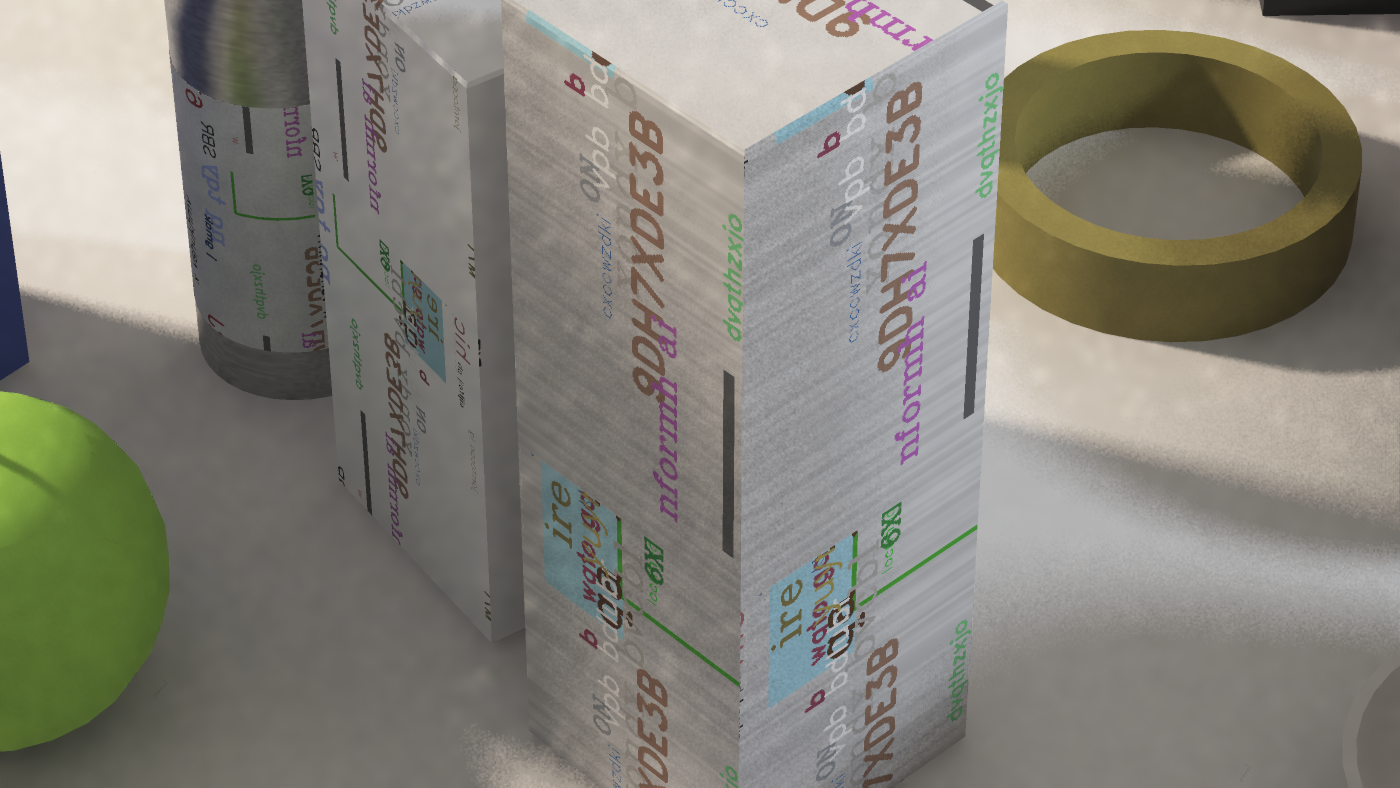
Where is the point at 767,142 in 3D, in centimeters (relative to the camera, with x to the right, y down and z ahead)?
(1.2, -4.5, 75.7)

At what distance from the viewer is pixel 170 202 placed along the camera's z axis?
41.77 inches

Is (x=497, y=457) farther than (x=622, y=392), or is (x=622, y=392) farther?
(x=497, y=457)

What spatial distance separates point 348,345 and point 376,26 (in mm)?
104

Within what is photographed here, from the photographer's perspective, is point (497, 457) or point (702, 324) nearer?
point (702, 324)

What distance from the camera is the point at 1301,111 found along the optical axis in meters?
1.052

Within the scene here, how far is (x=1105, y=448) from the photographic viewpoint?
3.250 ft

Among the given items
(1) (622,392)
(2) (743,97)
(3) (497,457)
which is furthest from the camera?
(3) (497,457)

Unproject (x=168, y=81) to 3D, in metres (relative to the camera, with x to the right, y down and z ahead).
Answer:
(-0.139, -0.082, 1.099)

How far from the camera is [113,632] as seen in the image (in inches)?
34.81

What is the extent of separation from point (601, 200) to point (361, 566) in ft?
0.622

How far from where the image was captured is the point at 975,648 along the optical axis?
940 mm

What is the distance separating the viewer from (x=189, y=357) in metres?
1.016

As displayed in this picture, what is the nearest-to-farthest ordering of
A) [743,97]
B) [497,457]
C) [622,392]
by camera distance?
[743,97], [622,392], [497,457]

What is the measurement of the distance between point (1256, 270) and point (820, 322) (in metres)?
0.240

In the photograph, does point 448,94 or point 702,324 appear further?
point 448,94

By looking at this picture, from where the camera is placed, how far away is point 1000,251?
103.3 centimetres

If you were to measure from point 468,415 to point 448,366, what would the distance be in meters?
0.011

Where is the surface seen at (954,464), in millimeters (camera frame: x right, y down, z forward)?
(52, 14, 858)

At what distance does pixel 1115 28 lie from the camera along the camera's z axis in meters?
1.117

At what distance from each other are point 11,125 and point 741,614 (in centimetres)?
33.6

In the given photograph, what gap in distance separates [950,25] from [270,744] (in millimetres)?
243

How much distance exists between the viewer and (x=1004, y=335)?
1.022 meters
